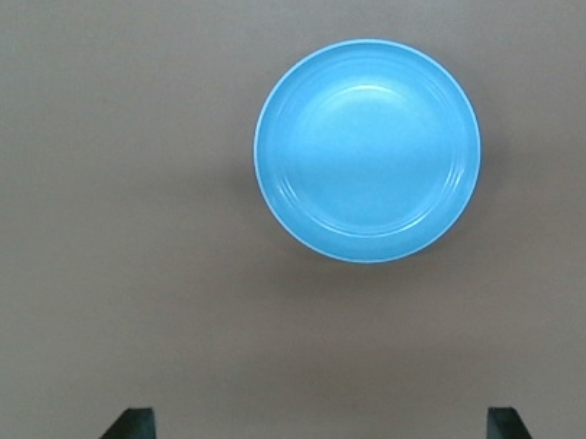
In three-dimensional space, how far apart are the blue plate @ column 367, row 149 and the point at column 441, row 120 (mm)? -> Approximately 70 mm
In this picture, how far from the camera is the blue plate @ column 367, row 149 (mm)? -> Approximately 500 mm
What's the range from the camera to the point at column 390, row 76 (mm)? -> Approximately 478 mm
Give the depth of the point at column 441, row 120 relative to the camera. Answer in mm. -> Approximately 484 mm
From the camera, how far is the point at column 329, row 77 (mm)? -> Approximately 483 mm
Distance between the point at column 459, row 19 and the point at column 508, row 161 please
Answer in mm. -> Approximately 134 mm
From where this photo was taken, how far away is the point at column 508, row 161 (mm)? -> Approximately 494 mm
